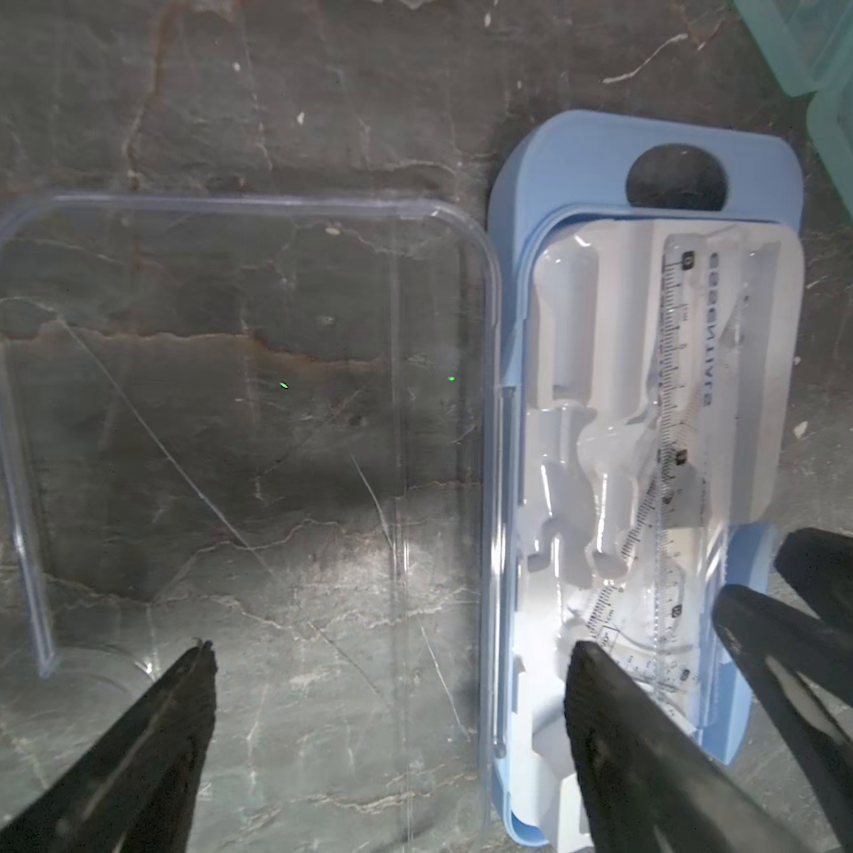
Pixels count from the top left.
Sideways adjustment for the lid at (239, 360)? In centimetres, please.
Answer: It comes to 3.4 cm to the left.
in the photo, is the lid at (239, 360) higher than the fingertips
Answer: Yes.
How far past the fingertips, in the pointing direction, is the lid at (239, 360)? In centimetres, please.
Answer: Roughly 3.8 cm ahead of the tips.
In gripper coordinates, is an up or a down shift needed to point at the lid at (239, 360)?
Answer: The gripper should go up.
